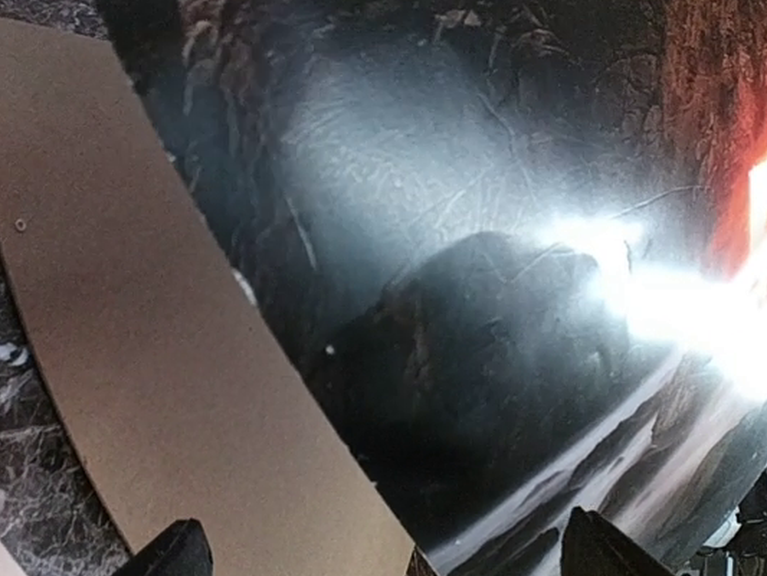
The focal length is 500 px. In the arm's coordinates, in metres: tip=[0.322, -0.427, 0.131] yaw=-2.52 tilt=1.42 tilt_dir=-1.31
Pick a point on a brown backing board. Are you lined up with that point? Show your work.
Brown backing board: pixel (192, 419)
Where the gripper would land if it went straight down: (69, 548)
Error right in the picture ≈ 0.043 m
Error up in the picture ≈ 0.075 m
Picture right, in the arm's axes = (cos(yaw), sin(yaw)) = (cos(-2.52), sin(-2.52)) = (-0.813, -0.582)
Picture up, in the arm's axes = (-sin(yaw), cos(yaw)) = (0.582, -0.813)
Move = error right × picture right + error up × picture up = 0.043 × (-0.813, -0.582) + 0.075 × (0.582, -0.813) = (0.009, -0.086) m
Target = tip + move = (0.322, -0.427) + (0.009, -0.086) = (0.331, -0.513) m
Length of the move = √(0.009² + (-0.086)²) = 0.086 m
Lined up (within 0.02 m)? 0.086 ≥ 0.02, so no
